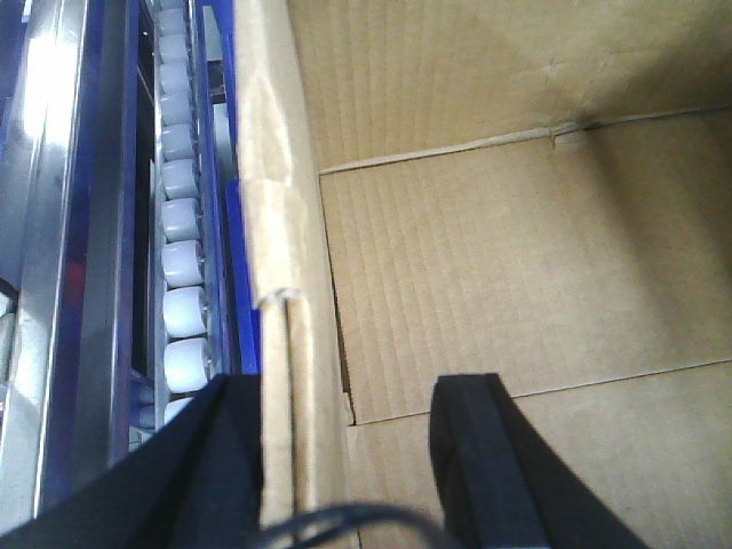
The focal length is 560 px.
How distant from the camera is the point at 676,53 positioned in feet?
0.935

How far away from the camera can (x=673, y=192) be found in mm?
320

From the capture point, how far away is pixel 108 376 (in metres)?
0.339

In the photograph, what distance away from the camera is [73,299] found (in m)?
0.341

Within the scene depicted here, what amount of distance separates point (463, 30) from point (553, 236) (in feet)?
0.404

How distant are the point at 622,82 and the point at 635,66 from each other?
0.012 meters

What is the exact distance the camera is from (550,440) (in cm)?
27.6

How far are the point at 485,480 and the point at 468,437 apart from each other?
0.033ft

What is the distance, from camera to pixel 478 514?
0.073m

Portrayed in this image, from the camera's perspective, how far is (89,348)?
0.337 m

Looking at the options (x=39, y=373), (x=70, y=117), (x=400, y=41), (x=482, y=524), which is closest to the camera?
(x=482, y=524)

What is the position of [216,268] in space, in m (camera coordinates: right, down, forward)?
(-0.087, 0.012, 0.367)

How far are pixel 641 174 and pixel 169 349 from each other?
29.9 cm

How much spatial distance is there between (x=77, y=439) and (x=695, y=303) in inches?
13.20

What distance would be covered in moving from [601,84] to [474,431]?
0.262 m

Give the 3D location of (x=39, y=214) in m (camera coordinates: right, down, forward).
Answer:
(-0.193, -0.022, 0.354)

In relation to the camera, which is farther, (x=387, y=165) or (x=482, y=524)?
(x=387, y=165)

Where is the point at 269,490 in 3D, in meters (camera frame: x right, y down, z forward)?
(-0.012, 0.034, 0.081)

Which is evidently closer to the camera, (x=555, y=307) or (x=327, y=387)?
(x=327, y=387)

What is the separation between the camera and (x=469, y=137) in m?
0.328

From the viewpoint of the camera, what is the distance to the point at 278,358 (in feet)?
0.284

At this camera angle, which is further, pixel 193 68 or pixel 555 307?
pixel 193 68

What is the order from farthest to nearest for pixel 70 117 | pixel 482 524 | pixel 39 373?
pixel 70 117 → pixel 39 373 → pixel 482 524
